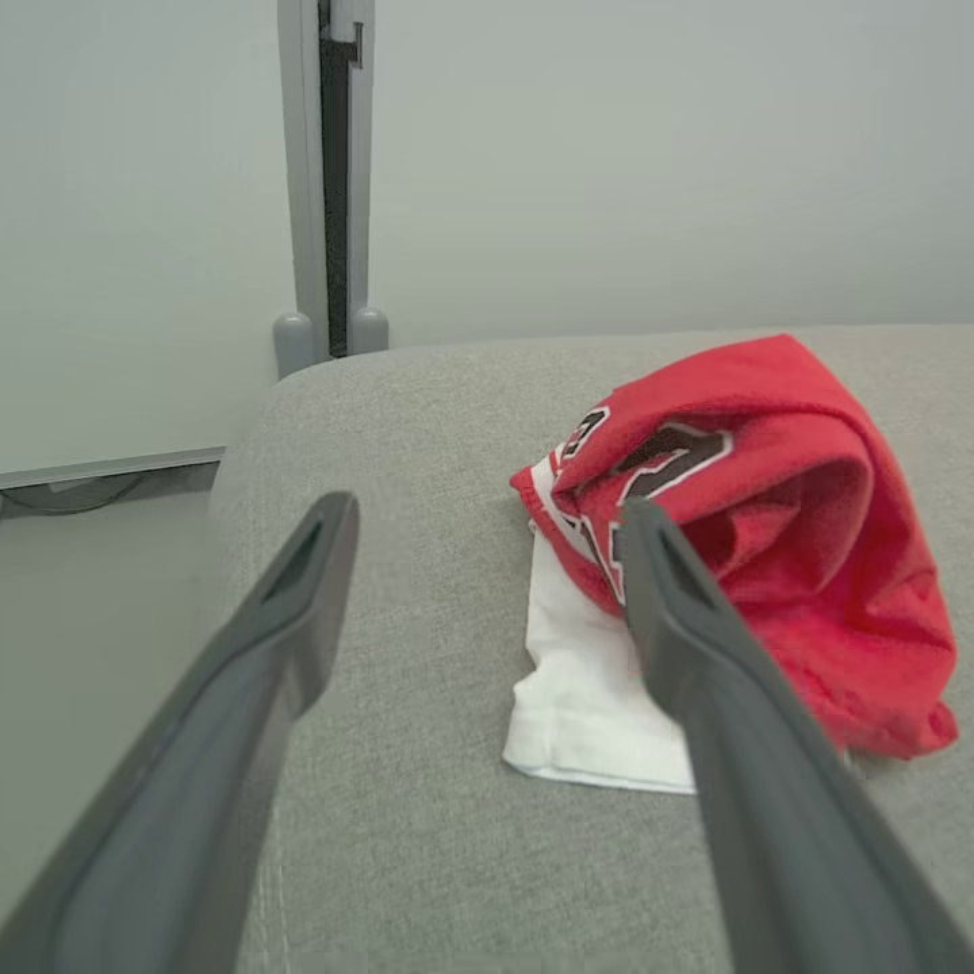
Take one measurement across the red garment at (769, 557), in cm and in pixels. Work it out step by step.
Physical span ~ 15.3 cm
Endpoints: (628, 384), (928, 751)
Span in pixels = sqrt((928 - 628)**2 + (751 - 384)**2) = 474 px
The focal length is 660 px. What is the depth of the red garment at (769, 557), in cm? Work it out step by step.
Depth = focal length * physical span / span in pixels = 660 * 15.3 / 474 = 21.3 cm
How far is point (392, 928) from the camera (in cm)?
19.2
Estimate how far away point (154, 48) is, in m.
0.497
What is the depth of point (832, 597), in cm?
22.6
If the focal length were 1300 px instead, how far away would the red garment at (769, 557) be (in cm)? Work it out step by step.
Depth = focal length * physical span / span in pixels = 1300 * 15.3 / 474 = 42.0 cm
